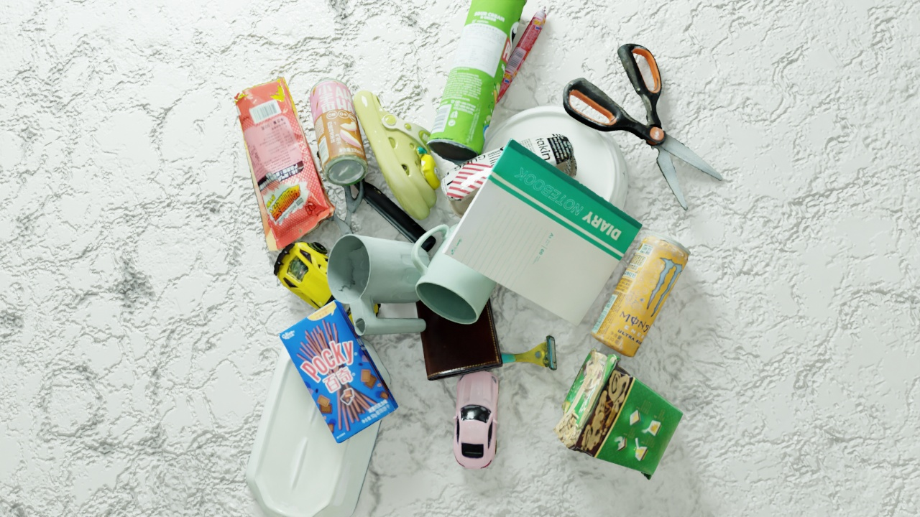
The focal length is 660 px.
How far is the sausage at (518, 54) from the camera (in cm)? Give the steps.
Endpoints: (546, 11), (497, 98)
Physical span ≈ 13.2 cm
Span in the image = √((546 - 497)² + (98 - 11)²) = 100 px
Distance from the camera = focal length × physical span / span in the image = 660 × 13.2 / 100 = 87.1 cm
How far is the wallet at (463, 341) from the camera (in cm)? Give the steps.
Endpoints: (420, 301), (433, 380)
Physical span ≈ 10.1 cm
Span in the image = √((433 - 420)² + (380 - 301)²) = 80 px
Distance from the camera = focal length × physical span / span in the image = 660 × 10.1 / 80 = 83.3 cm
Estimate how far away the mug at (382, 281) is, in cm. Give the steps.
Endpoints: (375, 237), (375, 335)
Physical span ≈ 11.9 cm
Span in the image = 335 - 237 = 98 px
Distance from the camera = focal length × physical span / span in the image = 660 × 11.9 / 98 = 80.1 cm
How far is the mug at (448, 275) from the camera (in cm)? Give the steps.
Endpoints: (421, 236), (476, 321)
Physical span ≈ 12.4 cm
Span in the image = √((476 - 421)² + (321 - 236)²) = 101 px
Distance from the camera = focal length × physical span / span in the image = 660 × 12.4 / 101 = 81.0 cm
